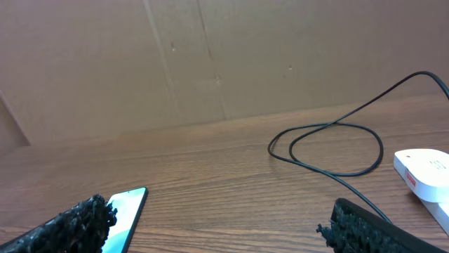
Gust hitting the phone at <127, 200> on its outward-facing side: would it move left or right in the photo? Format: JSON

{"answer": "right"}

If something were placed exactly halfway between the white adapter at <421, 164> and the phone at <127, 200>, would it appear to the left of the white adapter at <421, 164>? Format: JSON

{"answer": "yes"}

